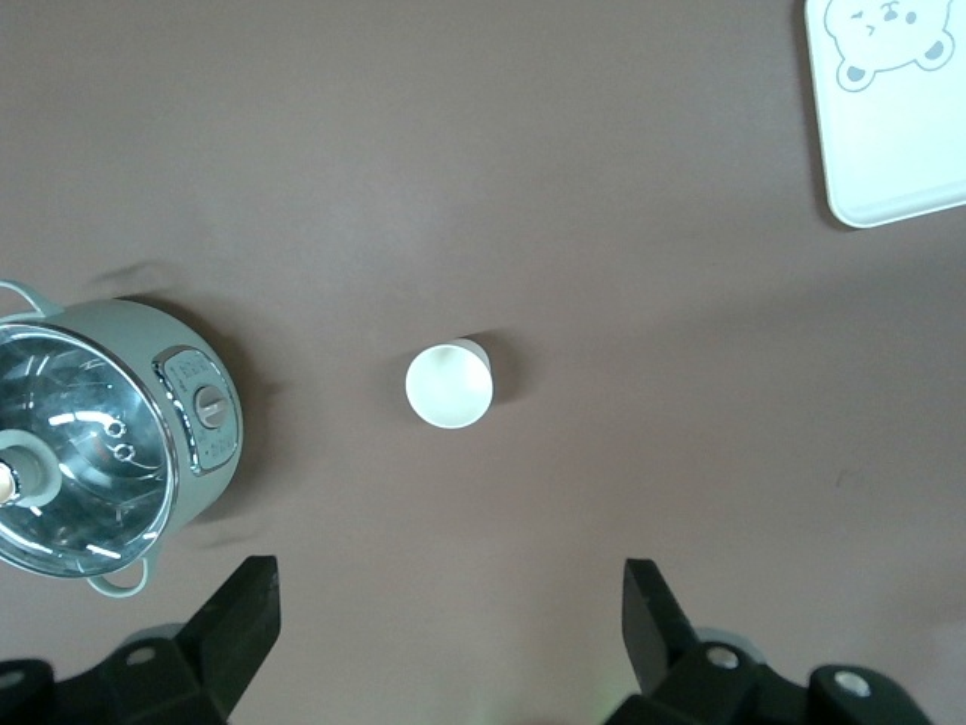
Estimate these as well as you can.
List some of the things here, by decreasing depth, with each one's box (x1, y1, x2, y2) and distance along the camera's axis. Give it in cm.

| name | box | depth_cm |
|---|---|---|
| green electric cooking pot | [0, 281, 243, 597] | 52.9 |
| white cup | [406, 338, 494, 429] | 51.5 |
| white bear tray | [804, 0, 966, 227] | 49.9 |

